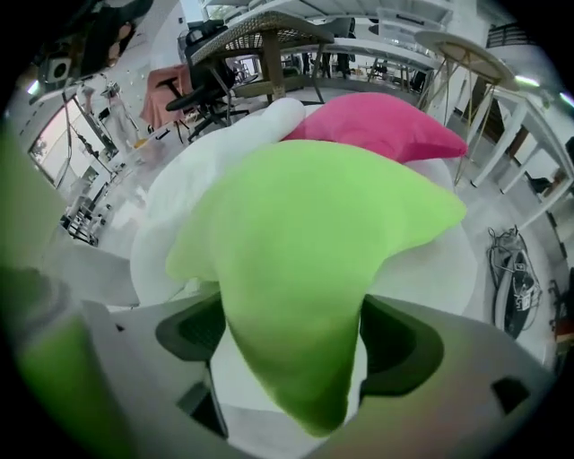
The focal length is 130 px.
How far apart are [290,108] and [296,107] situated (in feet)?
0.050

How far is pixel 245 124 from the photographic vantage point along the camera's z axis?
224 millimetres

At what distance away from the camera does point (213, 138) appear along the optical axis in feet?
1.460

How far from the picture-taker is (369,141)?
0.164m

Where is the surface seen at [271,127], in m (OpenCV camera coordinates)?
(-0.036, -0.197, 0.221)

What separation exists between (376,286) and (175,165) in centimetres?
67.1

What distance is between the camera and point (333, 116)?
196mm

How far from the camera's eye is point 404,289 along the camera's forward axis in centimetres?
13.8

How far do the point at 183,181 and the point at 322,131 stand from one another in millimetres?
414

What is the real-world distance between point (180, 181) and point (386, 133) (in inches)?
20.74

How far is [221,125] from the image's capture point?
953 mm

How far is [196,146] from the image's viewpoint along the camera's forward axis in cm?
42.4

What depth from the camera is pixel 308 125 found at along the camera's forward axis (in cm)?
23.5

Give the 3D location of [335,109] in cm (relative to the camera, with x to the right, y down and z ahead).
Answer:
(8.3, -22.0, 19.1)

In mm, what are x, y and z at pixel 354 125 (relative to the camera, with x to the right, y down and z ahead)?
(102, -168, 172)

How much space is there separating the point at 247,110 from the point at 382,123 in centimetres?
158.4

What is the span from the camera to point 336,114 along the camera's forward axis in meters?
0.190
